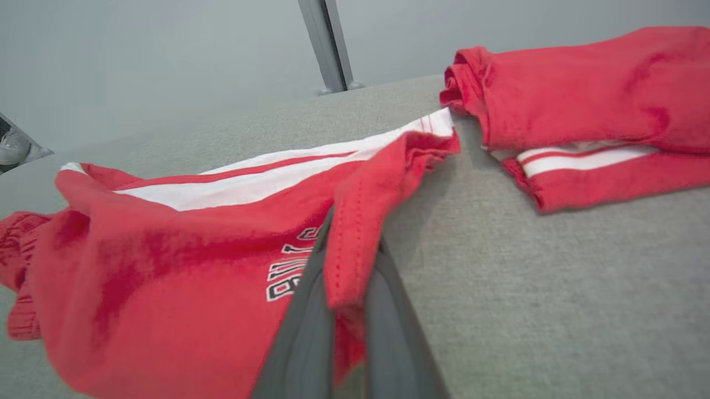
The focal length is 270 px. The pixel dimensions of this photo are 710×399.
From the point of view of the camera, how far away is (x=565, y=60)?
0.188 m

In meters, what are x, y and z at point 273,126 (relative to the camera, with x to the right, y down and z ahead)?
(-0.081, -0.070, 0.277)

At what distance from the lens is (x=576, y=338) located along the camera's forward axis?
0.329ft

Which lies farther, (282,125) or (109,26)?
(109,26)

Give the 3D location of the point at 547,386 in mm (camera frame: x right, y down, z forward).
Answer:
(69, 68, 93)

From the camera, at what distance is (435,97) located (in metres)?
0.251

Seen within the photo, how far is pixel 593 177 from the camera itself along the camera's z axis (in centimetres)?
13.6

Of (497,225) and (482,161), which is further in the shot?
(482,161)

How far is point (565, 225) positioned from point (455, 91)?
0.132m

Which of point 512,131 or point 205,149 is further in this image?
point 205,149

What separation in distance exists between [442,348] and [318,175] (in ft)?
0.382

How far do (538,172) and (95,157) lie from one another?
47.9cm

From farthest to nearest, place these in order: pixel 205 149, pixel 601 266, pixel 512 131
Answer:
pixel 205 149 → pixel 512 131 → pixel 601 266

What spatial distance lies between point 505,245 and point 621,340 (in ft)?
0.176

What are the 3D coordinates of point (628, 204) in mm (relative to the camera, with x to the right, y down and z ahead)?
(139, 5, 133)

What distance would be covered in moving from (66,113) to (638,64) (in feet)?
3.734

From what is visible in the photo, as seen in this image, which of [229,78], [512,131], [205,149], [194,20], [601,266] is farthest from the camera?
[229,78]

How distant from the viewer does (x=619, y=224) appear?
0.416ft

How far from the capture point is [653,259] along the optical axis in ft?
0.370

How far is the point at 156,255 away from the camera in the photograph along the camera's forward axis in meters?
0.135

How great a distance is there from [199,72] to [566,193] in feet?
2.307

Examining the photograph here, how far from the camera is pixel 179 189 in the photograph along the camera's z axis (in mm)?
192

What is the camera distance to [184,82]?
2.034 ft
